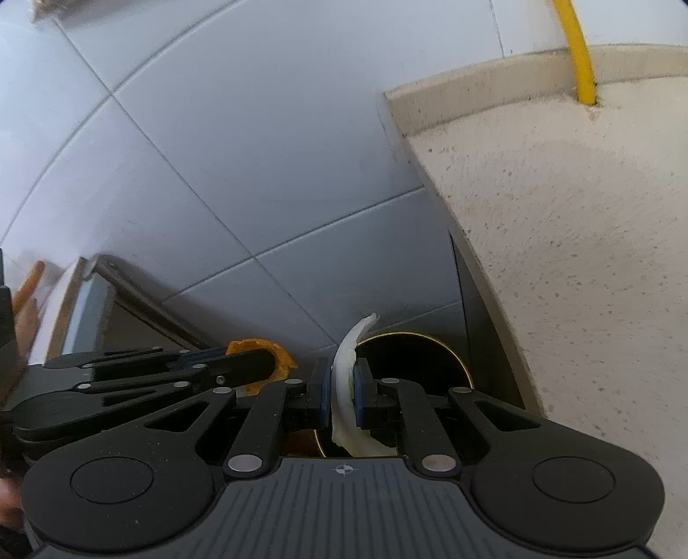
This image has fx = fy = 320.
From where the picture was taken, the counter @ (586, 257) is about six inches away.
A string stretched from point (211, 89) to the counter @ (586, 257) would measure twelve inches.
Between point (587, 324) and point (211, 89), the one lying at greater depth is point (211, 89).
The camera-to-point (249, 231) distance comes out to fourteen inches.
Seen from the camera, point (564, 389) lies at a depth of five inches.
